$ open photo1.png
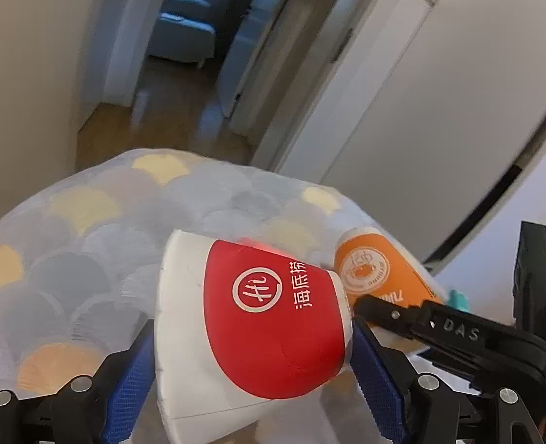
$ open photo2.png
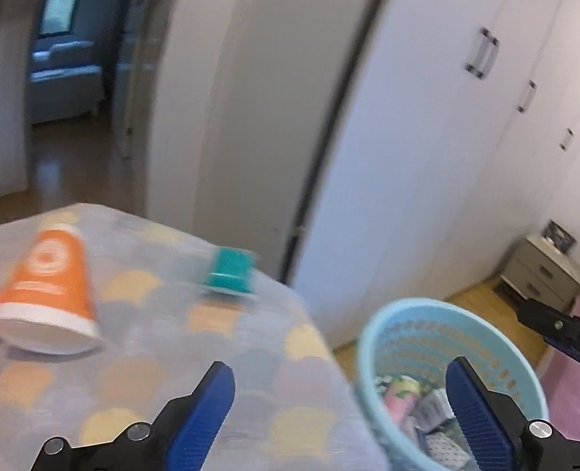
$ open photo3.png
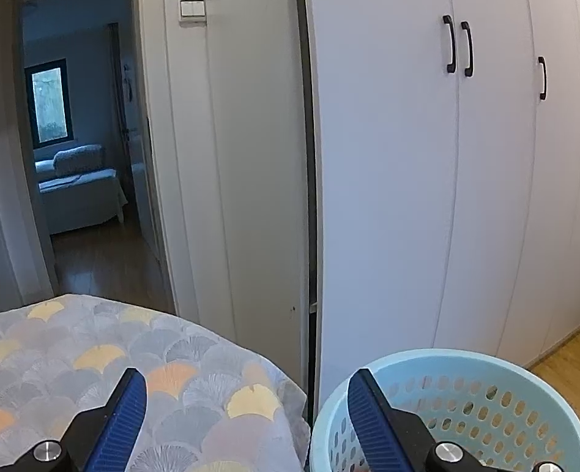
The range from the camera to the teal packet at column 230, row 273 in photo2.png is 1.0 ft.
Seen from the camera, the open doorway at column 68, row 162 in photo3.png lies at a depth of 13.2 ft.
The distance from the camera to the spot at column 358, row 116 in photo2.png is 1.7 ft.
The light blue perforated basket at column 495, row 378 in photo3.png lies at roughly 1.1 ft from the camera.
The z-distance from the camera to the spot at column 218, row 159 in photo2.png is 3.2 ft.
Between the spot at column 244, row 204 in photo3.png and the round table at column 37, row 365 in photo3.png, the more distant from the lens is the spot at column 244, row 204 in photo3.png.
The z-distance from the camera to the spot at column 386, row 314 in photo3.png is 2.5 ft.
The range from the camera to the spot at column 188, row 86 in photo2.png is 2.9 ft.
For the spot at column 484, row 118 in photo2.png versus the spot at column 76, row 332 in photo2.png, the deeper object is the spot at column 484, row 118 in photo2.png.
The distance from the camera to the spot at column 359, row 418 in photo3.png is 0.3 ft.
